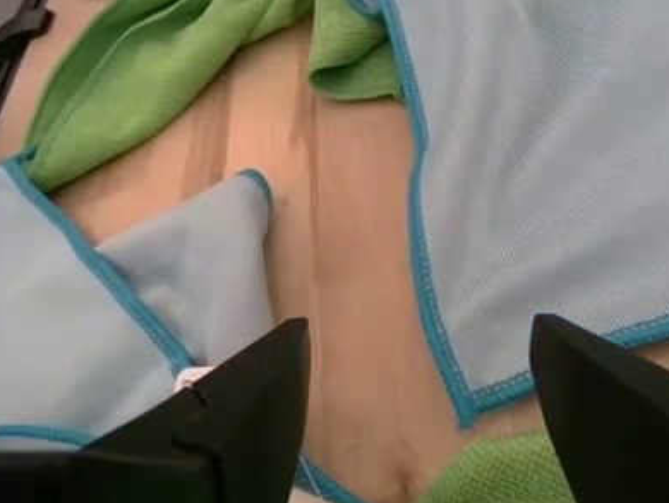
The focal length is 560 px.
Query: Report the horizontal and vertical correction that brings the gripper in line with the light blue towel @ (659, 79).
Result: 97 millimetres right; 41 millimetres up
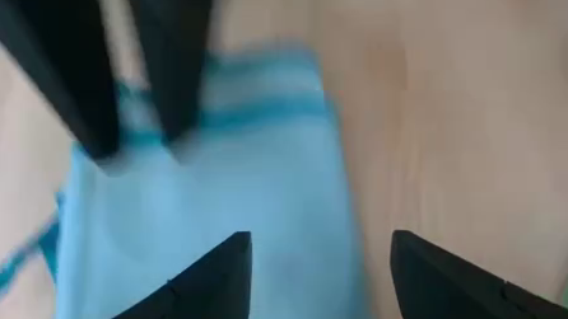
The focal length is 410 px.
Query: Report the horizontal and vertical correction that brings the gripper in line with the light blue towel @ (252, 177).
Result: 22 millimetres left; 7 millimetres up
